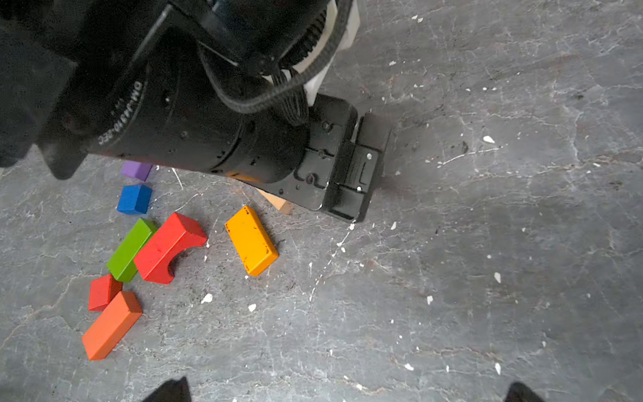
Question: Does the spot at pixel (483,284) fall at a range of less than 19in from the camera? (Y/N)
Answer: Y

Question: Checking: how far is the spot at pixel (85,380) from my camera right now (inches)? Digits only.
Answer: 13.6

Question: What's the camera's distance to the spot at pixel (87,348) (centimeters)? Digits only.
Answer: 33.9

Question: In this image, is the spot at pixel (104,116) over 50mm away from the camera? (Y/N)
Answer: Y

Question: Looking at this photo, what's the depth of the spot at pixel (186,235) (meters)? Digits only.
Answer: 0.321

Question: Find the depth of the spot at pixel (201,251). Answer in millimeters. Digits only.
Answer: 340

